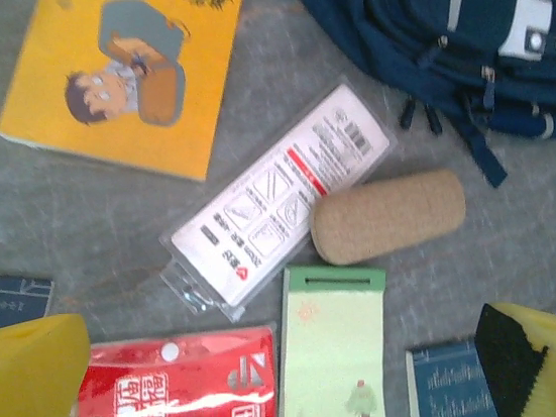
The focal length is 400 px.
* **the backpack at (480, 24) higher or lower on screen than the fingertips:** higher
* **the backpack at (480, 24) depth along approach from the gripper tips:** 340 mm
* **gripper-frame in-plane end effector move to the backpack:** 192 mm to the right / 39 mm up
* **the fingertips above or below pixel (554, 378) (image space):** above
